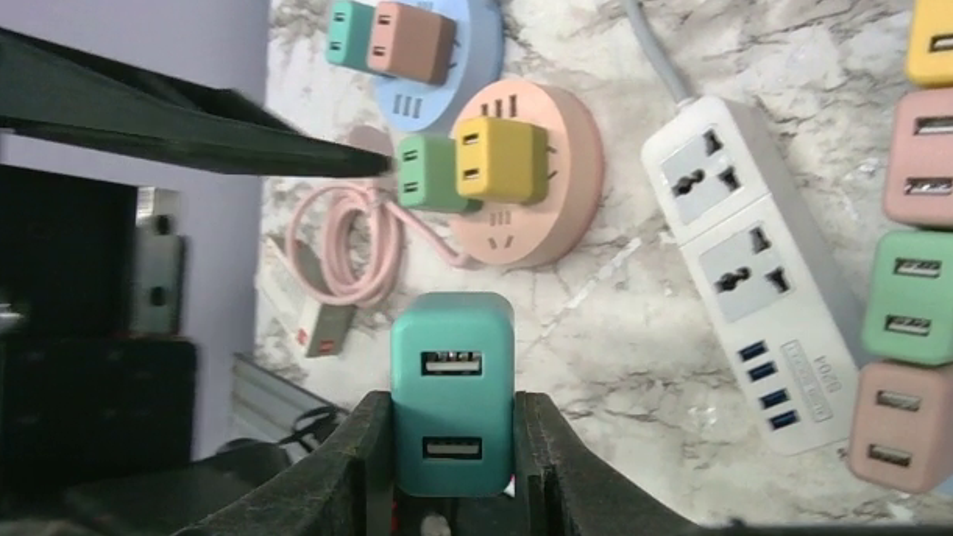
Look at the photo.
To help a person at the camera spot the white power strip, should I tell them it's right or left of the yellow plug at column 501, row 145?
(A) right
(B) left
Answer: A
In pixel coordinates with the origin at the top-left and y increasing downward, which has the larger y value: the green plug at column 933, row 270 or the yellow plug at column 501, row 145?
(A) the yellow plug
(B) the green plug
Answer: B
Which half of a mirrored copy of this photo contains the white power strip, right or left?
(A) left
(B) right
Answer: A
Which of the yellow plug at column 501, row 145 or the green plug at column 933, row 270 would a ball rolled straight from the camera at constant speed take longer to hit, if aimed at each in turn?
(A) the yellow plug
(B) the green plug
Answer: A
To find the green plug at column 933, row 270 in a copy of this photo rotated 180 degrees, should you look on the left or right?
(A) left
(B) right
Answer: A
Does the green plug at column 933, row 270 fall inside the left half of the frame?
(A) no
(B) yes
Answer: A
